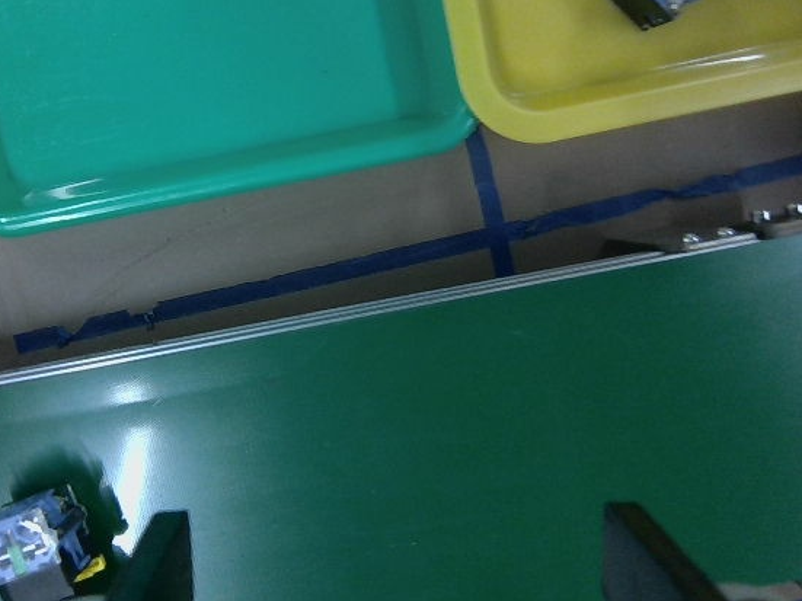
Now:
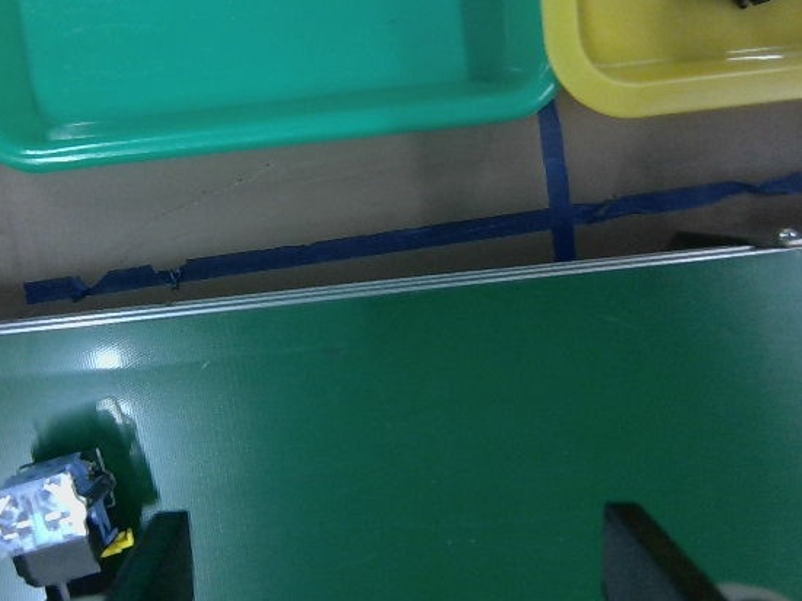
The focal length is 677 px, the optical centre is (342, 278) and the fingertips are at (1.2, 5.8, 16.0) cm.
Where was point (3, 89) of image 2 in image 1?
out of view
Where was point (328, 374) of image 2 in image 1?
[281, 401]
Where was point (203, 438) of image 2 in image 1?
[164, 468]
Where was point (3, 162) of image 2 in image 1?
out of view
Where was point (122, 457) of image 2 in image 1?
[92, 491]
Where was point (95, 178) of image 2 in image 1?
[69, 236]
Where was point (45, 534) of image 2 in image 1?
[23, 565]
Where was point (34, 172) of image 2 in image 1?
[13, 236]
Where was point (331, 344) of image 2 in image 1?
[281, 373]
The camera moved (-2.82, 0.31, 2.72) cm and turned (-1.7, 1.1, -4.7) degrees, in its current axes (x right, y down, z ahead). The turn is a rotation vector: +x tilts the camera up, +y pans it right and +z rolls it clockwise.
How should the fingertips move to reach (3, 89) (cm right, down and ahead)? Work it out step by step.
Same point in image 1: out of view, so can't triangulate
Depth ≈ 28.4 cm
Right of the camera = (x - centre x) × depth / focal length = (3 - 342) × 28.4 / 677 = -14.2 cm
Down from the camera = (y - centre y) × depth / focal length = (89 - 278) × 28.4 / 677 = -7.9 cm
Offset = (right, down, depth) - fingertips = (-14.2, -7.9, 28.4) - (1.2, 5.8, 16.0) = (-15.4, -13.7, 12.4) cm
Between the fingers? no
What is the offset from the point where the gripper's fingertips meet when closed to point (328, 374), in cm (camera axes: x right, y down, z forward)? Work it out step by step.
Same point in image 1: (281, 401)
Lens distortion: small
With the camera's turn undone = (281, 401) rotated by (1.7, -1.1, 4.7) degrees = (259, 375)
Disparity in x = 259 - 328 = -69 px
Pixels from centre = 259 - 342 = -83 px
Depth = (focal length × move right - pixels from centre × move ahead) / disparity = (677 × (-2.82) - (-83) × 2.72) / (-69) = (-1909.14 - (-225.76)) / (-69) = -1683.38 / (-69) = 24.4 cm
Right of the camera = (x - centre x) × depth / focal length = (328 - 342) × 24.4 / 677 = -0.5 cm
Down from the camera = (y - centre y) × depth / focal length = (374 - 278) × 24.4 / 677 = 3.5 cm
Offset = (right, down, depth) - fingertips = (-0.5, 3.5, 24.4) - (1.2, 5.8, 16.0) = (-1.7, -2.3, 8.4) cm
Between the fingers? no
